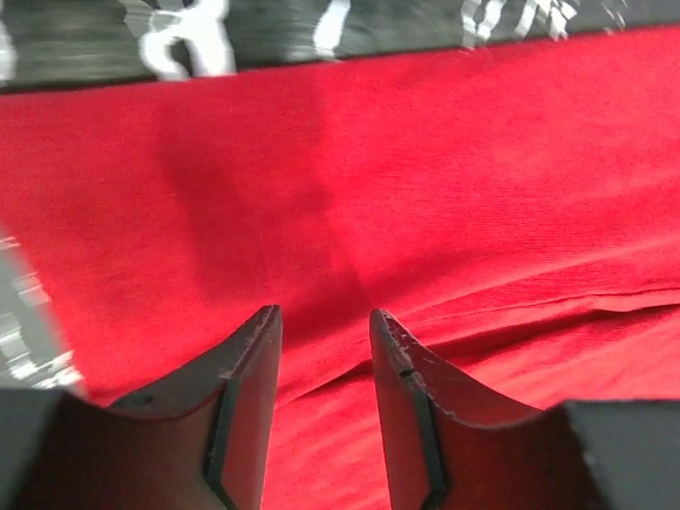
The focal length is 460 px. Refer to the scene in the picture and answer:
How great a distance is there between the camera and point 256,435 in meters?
0.10

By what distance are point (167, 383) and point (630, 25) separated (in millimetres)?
177

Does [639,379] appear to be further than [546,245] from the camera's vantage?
Yes

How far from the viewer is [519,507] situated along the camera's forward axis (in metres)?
0.04

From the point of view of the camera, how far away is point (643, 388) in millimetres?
234

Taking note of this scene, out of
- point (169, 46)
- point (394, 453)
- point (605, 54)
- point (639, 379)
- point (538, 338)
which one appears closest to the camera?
point (394, 453)

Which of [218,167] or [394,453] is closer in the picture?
[394,453]

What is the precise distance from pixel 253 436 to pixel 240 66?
0.325 ft

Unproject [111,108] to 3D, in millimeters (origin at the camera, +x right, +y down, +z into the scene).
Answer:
(-63, -41, 125)

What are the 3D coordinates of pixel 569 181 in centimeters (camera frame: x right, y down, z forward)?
(8.3, -2.7, 16.7)

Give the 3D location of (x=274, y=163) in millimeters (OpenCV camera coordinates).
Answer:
(-20, -28, 141)

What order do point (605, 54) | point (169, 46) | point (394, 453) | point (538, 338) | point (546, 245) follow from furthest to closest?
point (538, 338), point (546, 245), point (605, 54), point (169, 46), point (394, 453)

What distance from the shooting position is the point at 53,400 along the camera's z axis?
1.38 inches

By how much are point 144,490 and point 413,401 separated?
1.75 inches

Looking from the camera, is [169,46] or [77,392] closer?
[169,46]

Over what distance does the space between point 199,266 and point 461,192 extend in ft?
0.30

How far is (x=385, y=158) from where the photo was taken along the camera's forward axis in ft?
0.49

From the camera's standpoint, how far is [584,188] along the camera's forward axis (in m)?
0.17

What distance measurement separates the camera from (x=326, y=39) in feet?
0.43

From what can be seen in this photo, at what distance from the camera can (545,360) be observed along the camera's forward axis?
203 millimetres

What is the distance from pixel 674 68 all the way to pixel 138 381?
220 mm

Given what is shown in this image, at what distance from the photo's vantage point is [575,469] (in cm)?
3.4
